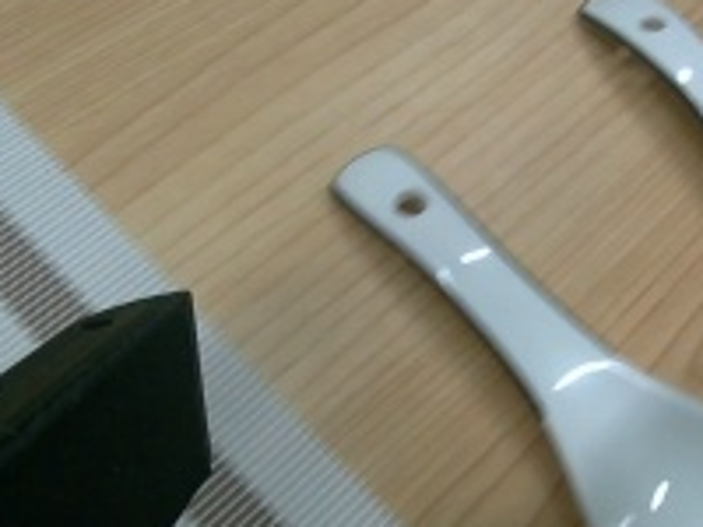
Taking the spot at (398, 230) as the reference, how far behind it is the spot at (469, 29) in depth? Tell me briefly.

About 3.3 centimeters further away.

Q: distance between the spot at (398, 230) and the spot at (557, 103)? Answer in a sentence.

It comes to 5.4 centimeters.

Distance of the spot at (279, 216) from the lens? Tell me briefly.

Somewhere near 16.7 centimeters.

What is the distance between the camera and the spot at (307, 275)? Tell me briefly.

Roughly 16.1 centimeters from the viewpoint.

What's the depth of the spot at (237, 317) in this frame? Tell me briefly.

15.8 centimeters.

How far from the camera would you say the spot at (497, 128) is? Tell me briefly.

Around 17.3 centimeters.

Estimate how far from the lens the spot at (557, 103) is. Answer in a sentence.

It's 17.5 centimeters away.

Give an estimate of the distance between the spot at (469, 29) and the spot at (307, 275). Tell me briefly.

Somewhere around 7.4 centimeters.

